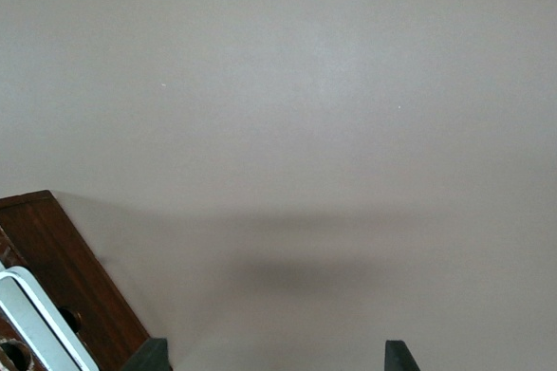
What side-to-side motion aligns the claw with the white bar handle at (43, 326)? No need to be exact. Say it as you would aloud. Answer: Twenty-nine centimetres left
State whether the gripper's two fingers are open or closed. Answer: Open, with a wide gap
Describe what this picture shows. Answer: A mostly bare, pale grey surface fills the view, with a dark brown wood-look piece and a silvery rounded bar at the lower left, and two dark gripper fingertips at the bottom edge.
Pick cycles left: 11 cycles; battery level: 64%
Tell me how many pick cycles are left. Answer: There are 11 pick cycles left.
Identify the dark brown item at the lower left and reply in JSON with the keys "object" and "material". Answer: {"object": "piece with round holes in it", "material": "wood or wood-look"}
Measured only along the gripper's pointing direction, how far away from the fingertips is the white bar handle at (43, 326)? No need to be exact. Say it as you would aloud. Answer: Twenty-five centimetres
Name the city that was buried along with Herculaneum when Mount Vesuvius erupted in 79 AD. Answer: The city was Pompeii.
